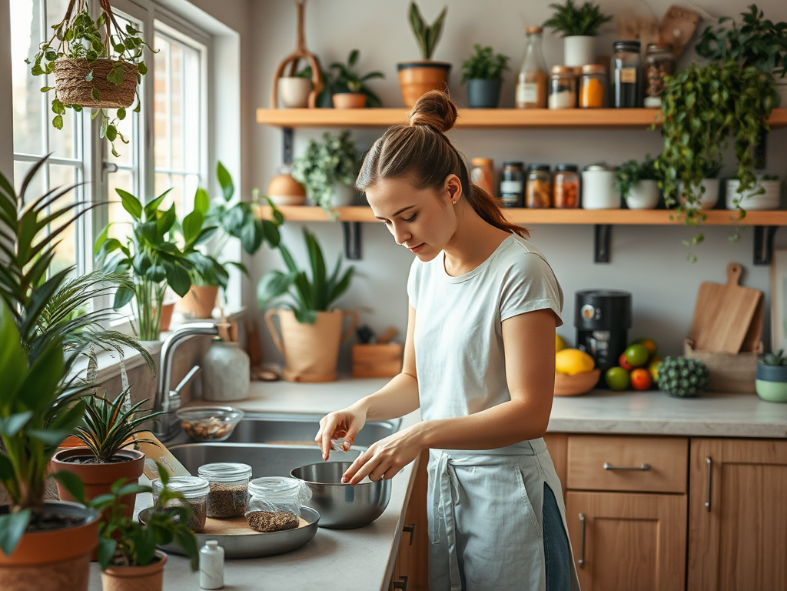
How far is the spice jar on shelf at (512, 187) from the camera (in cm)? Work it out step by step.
Edge pixels: (512, 161), (512, 207)
Physical size: about 16.5 cm
Size in the image = 207 - 161 = 46 px
Focal length: about 800 px
Depth = focal length * physical size / size in the image = 800 * 16.5 / 46 = 287.0 cm
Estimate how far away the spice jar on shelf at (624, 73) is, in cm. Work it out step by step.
Edge pixels: (626, 40), (626, 107)
Physical size: about 23.2 cm
Size in the image = 107 - 40 = 67 px
Depth = focal length * physical size / size in the image = 800 * 23.2 / 67 = 277.0 cm
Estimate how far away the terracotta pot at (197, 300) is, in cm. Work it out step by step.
Edge pixels: (180, 301), (215, 301)
Physical size: about 11.5 cm
Size in the image = 215 - 180 = 35 px
Depth = focal length * physical size / size in the image = 800 * 11.5 / 35 = 262.9 cm
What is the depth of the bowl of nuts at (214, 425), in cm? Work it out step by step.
Edge pixels: (176, 415), (244, 415)
Physical size: about 18.0 cm
Size in the image = 244 - 176 = 68 px
Depth = focal length * physical size / size in the image = 800 * 18.0 / 68 = 211.8 cm
